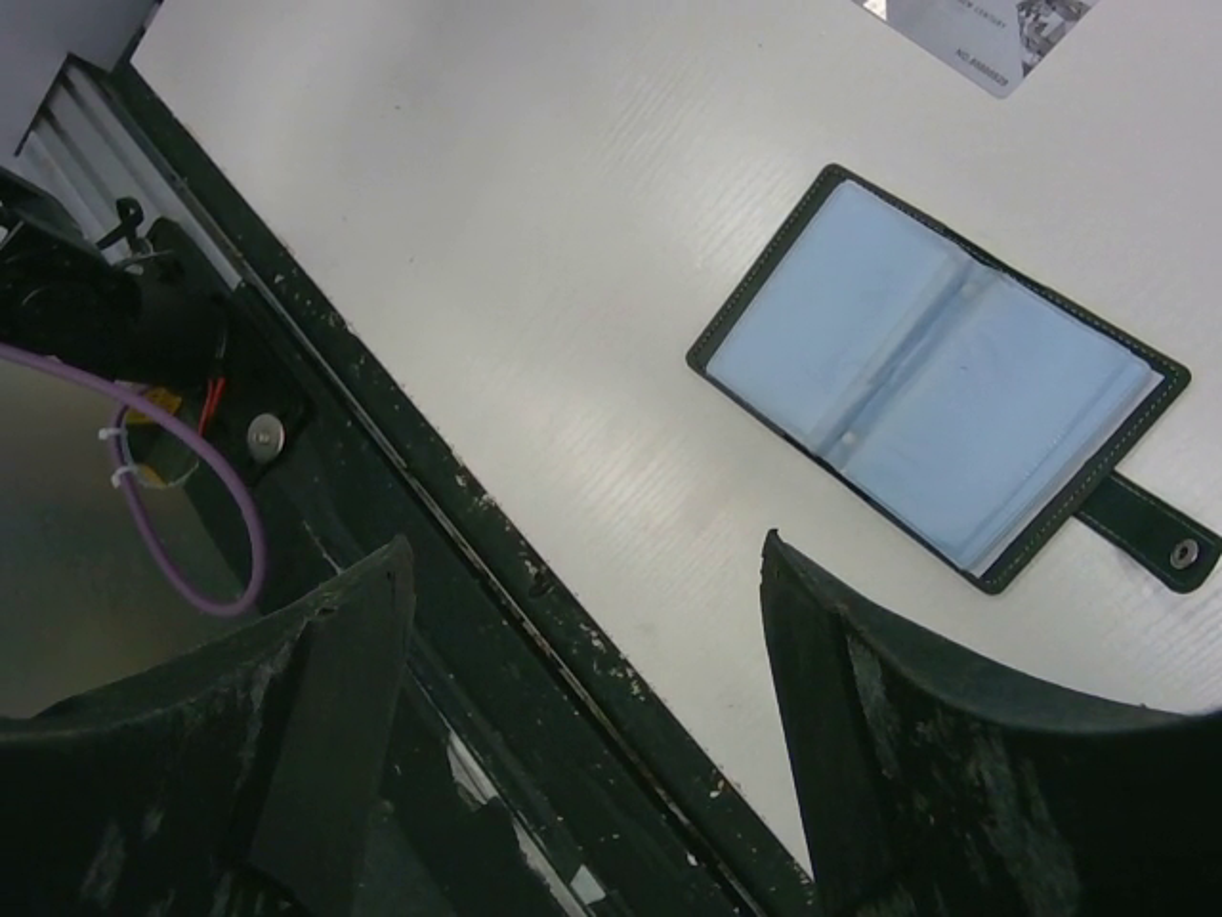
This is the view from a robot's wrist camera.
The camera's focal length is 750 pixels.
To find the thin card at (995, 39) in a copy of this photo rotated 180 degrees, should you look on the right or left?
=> left
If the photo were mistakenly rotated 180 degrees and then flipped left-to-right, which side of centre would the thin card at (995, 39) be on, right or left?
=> right
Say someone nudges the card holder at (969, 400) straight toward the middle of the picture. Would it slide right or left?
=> left
